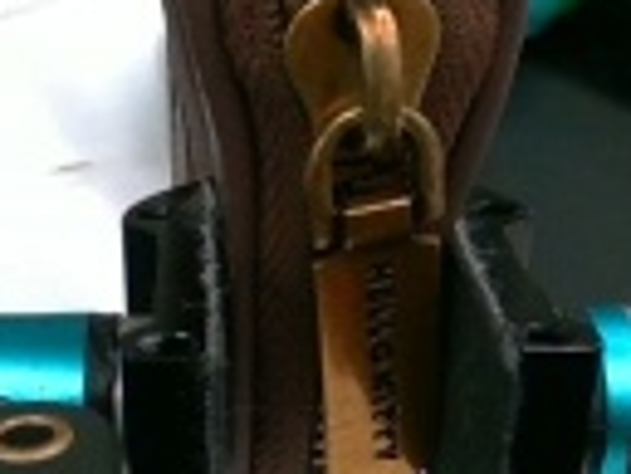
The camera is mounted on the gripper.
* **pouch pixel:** (325,41)
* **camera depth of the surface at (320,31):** 93 mm
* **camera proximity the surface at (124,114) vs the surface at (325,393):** the surface at (325,393)
